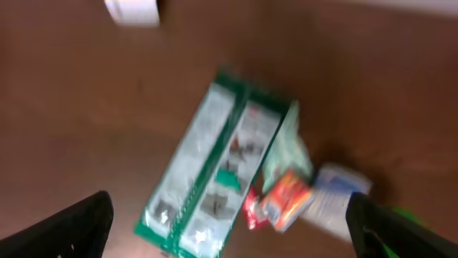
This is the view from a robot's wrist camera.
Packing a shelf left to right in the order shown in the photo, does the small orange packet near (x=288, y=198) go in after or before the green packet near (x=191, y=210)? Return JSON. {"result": "after"}
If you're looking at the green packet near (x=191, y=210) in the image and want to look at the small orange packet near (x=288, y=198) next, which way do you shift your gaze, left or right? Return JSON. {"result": "right"}
